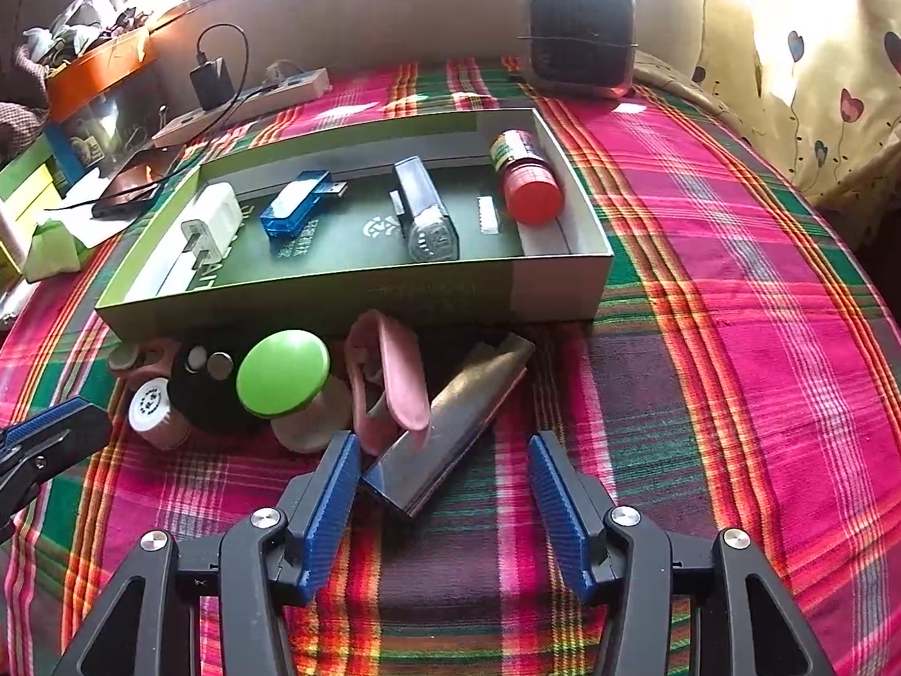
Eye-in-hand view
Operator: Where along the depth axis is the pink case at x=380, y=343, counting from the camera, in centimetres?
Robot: about 13.0 cm
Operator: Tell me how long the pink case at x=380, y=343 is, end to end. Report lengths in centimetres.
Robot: about 4.5 cm
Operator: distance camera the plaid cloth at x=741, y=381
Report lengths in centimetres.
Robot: about 13.0 cm
